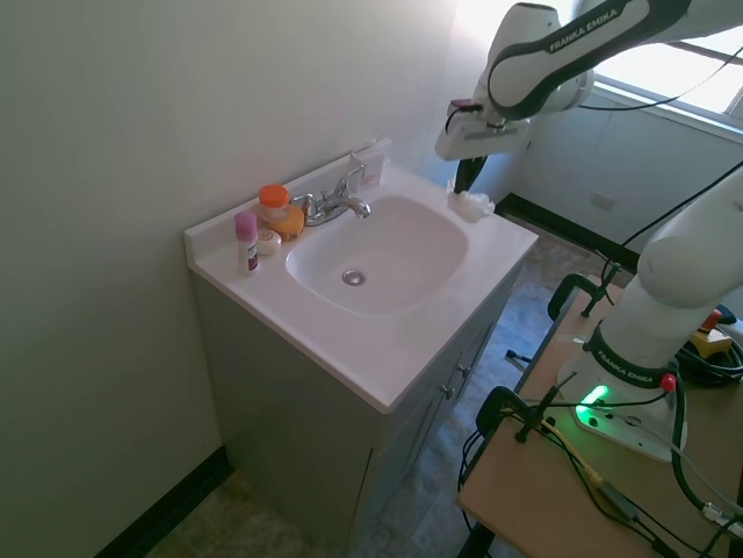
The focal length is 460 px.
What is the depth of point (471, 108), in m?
0.779
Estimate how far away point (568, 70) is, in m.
0.590
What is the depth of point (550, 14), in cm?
68.2
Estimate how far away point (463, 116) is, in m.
0.783
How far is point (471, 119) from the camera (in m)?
0.786
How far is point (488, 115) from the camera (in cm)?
78.5
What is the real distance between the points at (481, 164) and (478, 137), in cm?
7.8
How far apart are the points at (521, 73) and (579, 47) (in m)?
0.076
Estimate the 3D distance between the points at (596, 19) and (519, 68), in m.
0.103
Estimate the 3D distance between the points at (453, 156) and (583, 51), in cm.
27.9
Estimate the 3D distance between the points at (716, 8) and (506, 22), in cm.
28.5
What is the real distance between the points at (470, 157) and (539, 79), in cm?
24.9
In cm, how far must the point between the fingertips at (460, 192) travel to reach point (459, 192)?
1.1
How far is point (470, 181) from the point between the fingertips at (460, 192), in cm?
3.4
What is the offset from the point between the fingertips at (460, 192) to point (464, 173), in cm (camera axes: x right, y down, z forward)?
0.0, -2.7, -4.7
